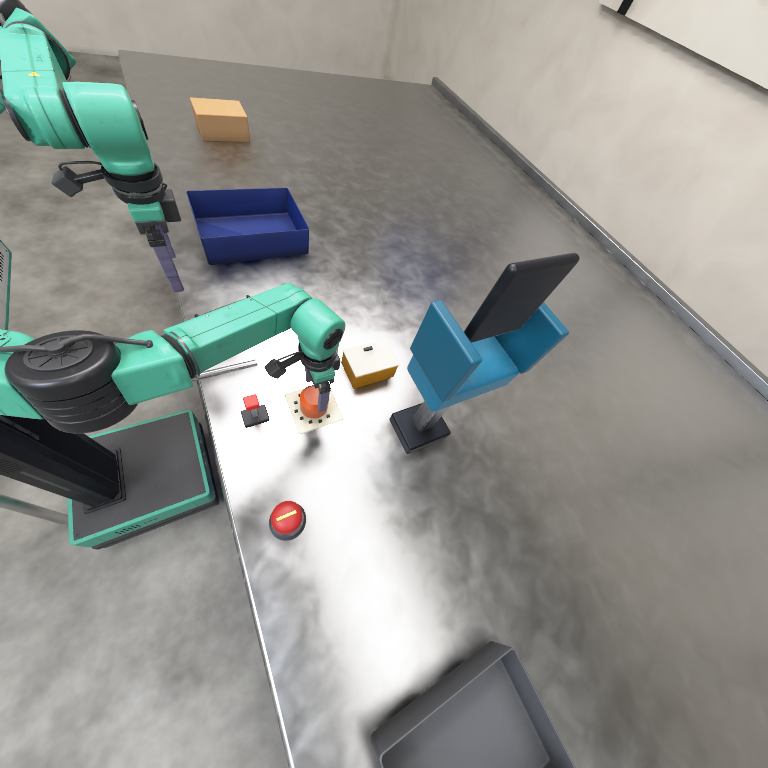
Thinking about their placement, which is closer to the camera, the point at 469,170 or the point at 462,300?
the point at 462,300

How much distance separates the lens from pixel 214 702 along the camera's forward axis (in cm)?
112.7

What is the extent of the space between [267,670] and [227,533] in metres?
1.019

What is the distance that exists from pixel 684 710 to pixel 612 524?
0.330 metres

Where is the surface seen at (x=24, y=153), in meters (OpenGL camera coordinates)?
(-2.603, 1.669, -2.315)

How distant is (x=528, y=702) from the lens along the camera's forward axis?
545mm

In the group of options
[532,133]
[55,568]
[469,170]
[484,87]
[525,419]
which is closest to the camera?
[525,419]

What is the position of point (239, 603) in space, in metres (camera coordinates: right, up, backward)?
(-0.578, -0.879, -1.280)

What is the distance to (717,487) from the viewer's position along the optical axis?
910mm

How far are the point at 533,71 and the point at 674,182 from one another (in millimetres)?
1593

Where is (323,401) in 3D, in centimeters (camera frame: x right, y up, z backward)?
(-12.3, -3.6, -65.1)

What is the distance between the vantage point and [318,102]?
1641 millimetres

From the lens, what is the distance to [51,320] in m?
1.715

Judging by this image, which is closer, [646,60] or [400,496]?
[400,496]

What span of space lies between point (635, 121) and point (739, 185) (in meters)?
0.816

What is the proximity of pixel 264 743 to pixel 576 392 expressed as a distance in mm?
1579

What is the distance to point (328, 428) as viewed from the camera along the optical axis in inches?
29.57

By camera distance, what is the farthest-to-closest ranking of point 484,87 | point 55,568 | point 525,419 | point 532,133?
1. point 484,87
2. point 532,133
3. point 55,568
4. point 525,419

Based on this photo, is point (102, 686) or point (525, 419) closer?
point (525, 419)

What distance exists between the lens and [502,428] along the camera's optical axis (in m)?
0.856

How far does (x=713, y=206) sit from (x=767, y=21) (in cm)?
83.1

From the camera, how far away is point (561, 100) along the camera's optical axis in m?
2.600

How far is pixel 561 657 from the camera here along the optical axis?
0.615 meters
